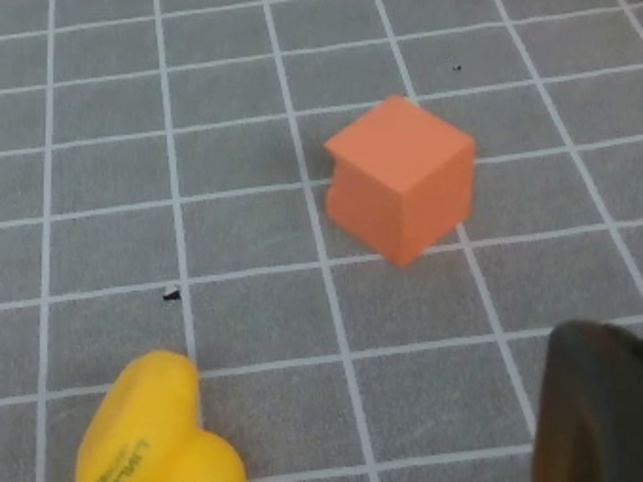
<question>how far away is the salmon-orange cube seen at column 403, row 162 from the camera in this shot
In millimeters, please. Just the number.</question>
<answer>387</answer>
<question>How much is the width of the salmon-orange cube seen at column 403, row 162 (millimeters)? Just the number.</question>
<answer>57</answer>
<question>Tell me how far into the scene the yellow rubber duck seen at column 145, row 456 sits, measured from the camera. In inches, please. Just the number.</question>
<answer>12.0</answer>
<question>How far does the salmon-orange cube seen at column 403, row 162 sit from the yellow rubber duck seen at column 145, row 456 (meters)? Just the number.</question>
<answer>0.139</answer>
